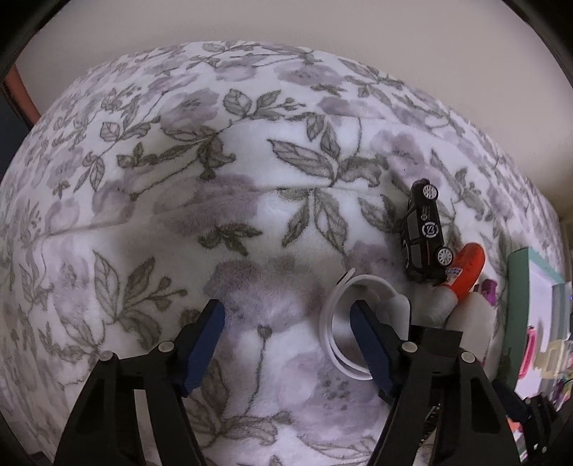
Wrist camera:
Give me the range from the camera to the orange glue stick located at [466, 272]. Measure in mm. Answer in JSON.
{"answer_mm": 114}
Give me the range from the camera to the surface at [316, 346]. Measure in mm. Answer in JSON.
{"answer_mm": 116}
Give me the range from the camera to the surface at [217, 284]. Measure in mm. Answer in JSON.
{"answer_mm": 122}
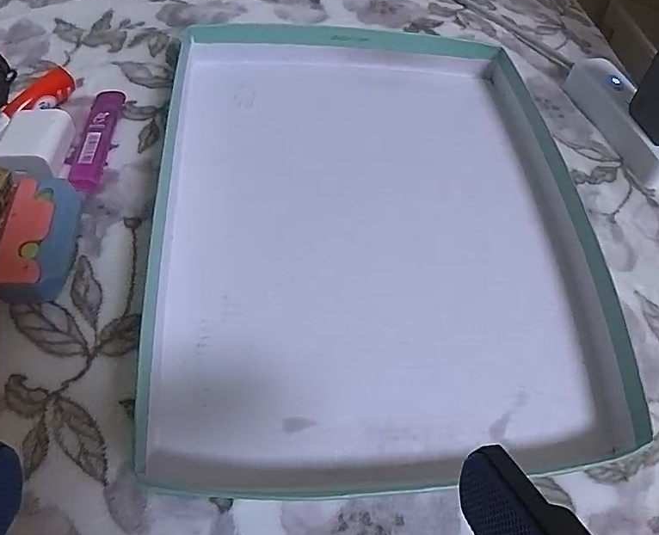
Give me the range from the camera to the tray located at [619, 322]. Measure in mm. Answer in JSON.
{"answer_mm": 242}
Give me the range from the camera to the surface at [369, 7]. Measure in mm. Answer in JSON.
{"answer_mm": 416}
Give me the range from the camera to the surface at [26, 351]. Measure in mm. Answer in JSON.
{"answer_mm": 220}
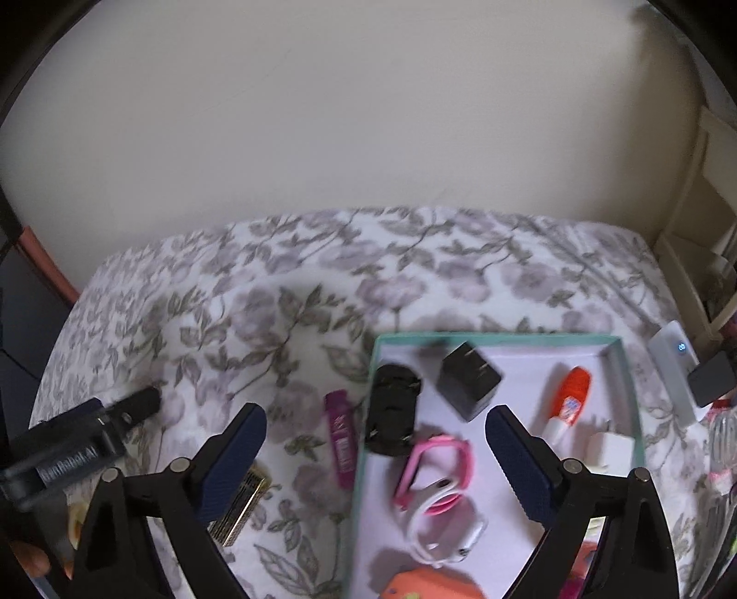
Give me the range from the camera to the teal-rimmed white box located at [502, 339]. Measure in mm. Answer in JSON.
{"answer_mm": 214}
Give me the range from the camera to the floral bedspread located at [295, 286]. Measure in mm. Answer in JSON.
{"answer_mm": 309}
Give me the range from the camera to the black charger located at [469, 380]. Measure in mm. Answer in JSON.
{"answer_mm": 173}
